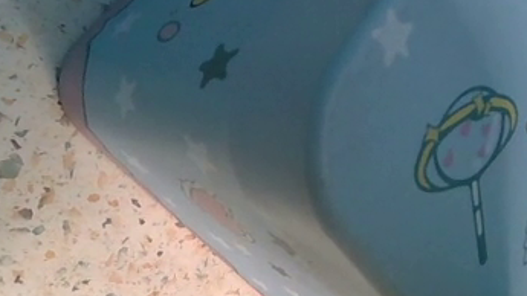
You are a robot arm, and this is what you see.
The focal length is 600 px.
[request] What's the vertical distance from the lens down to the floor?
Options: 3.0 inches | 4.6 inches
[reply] 4.6 inches
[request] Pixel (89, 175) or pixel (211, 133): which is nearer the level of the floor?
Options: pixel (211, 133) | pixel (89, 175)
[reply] pixel (89, 175)
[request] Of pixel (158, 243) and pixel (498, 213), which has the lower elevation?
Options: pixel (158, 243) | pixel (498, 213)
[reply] pixel (158, 243)
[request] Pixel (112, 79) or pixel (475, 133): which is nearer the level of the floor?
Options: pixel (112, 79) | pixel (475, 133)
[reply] pixel (112, 79)
